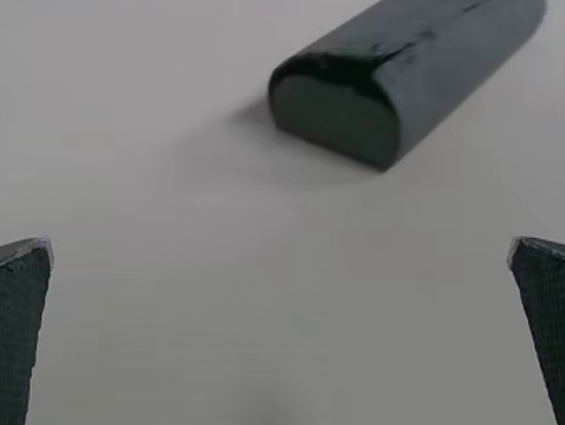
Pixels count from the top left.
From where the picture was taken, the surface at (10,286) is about 0.083 metres away.
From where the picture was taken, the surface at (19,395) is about 0.084 metres away.
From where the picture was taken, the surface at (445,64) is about 0.263 metres away.
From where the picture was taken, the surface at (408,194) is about 0.235 metres away.
